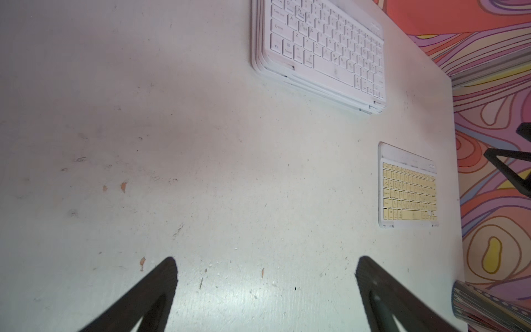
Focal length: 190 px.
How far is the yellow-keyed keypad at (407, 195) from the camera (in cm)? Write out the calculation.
Physical size ≈ 13.9 cm
Edge pixels: (406, 151), (408, 221)
Size in pixels = √((408 - 406)² + (221 - 151)²) = 70 px
Depth = focal length · physical size / size in pixels = 190 · 13.9 / 70 = 37.7 cm
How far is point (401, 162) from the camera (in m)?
0.387
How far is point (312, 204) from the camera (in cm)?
25.9
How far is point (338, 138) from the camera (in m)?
0.299
